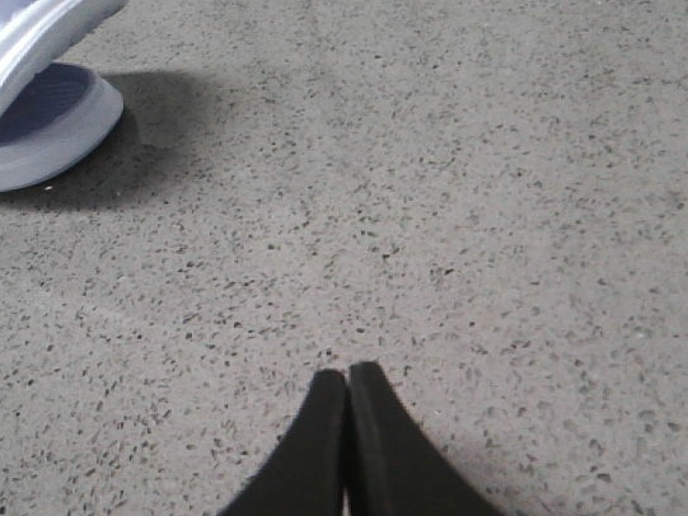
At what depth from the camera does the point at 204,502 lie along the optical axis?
0.570ft

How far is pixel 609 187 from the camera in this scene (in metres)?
0.208

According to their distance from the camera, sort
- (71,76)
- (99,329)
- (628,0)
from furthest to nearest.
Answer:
(71,76) → (628,0) → (99,329)

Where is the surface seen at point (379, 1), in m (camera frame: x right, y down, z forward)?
(0.019, -0.136, 0.329)

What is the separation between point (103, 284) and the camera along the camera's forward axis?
0.241 m

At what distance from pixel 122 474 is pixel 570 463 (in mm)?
125

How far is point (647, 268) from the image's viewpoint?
18.4 cm

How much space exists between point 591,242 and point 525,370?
0.050 metres

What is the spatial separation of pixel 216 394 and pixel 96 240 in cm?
10.3

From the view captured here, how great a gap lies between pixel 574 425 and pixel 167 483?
113 millimetres

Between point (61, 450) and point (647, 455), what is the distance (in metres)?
0.167

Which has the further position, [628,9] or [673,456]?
[628,9]

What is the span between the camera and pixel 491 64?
268 mm

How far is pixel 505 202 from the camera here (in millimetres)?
216

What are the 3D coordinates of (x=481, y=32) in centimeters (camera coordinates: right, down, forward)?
(6.3, -10.4, 28.6)

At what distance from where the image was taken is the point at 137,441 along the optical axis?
0.628 ft

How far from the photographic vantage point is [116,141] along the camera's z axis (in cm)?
30.5

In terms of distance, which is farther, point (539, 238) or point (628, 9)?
point (628, 9)

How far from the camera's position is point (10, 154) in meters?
0.270

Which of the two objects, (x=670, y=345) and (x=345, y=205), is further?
(x=345, y=205)

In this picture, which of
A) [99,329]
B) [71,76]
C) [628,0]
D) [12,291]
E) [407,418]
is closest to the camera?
[407,418]

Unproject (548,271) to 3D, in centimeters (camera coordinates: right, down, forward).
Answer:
(6.3, 0.4, 19.3)

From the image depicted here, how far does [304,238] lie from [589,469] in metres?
0.121
